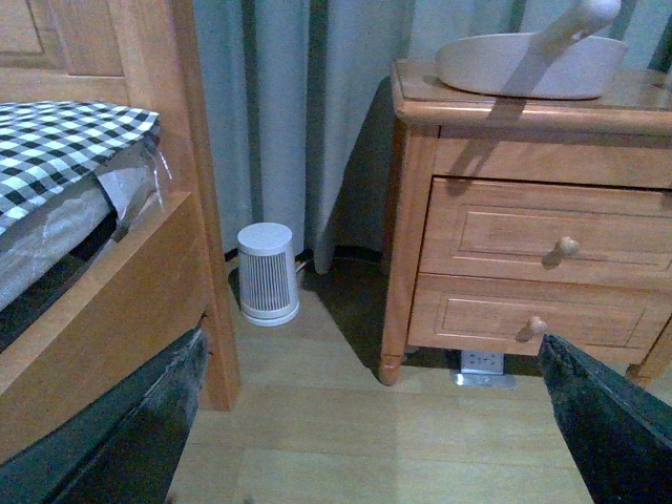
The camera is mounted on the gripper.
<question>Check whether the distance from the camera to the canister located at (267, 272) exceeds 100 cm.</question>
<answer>No.</answer>
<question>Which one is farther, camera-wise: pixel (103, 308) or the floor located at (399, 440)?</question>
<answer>The floor located at (399, 440).</answer>
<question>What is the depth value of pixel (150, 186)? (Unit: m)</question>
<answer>Around 0.435 m.</answer>
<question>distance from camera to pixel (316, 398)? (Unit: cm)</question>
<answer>Around 75.5 cm.</answer>
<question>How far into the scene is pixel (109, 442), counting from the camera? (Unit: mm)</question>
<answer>Around 67 mm.</answer>
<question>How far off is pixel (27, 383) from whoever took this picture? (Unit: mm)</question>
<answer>Around 252 mm.</answer>
